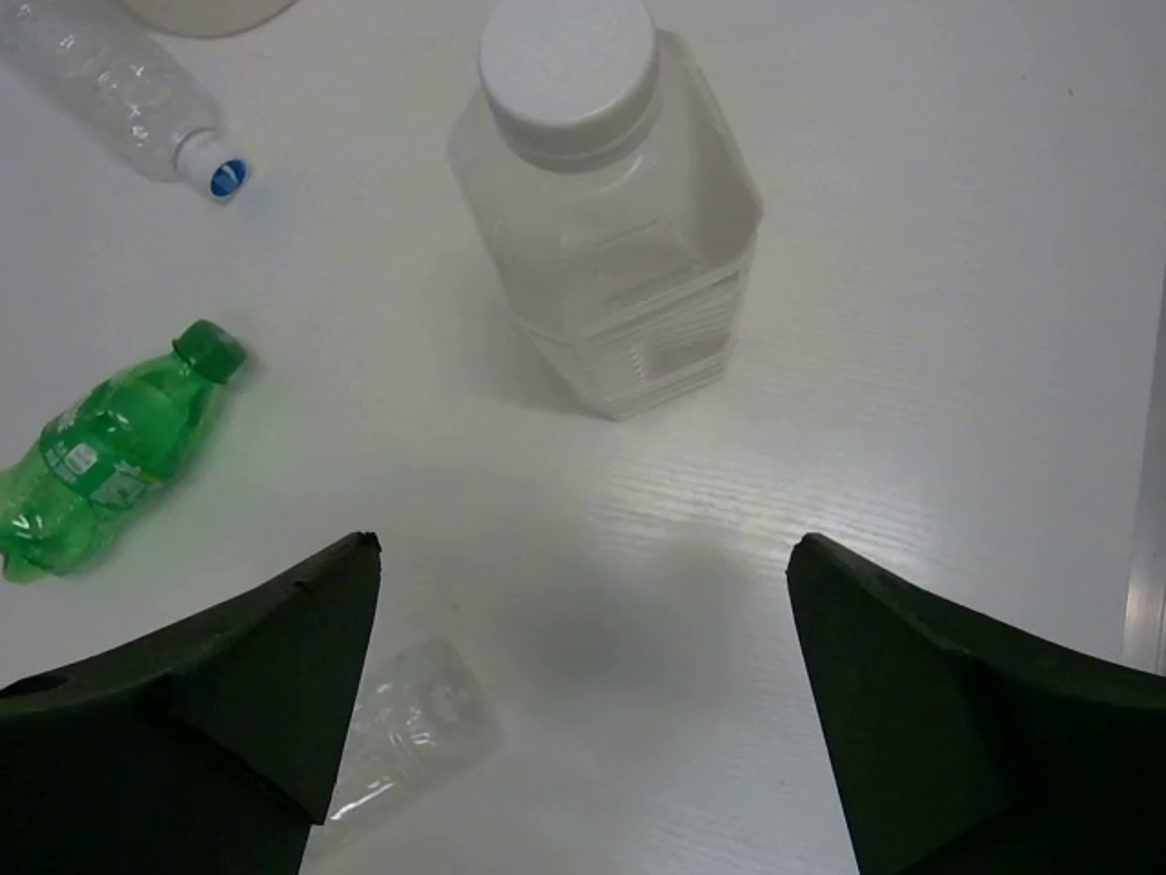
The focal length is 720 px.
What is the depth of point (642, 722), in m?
0.346
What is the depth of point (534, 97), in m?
0.151
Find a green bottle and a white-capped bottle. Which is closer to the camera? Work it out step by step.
Green bottle: pixel (112, 451), depth: about 34.9 cm
White-capped bottle: pixel (602, 172), depth: about 16.8 cm
Compare the depths: 16.8 < 34.9
Closer: white-capped bottle
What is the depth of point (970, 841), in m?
0.081
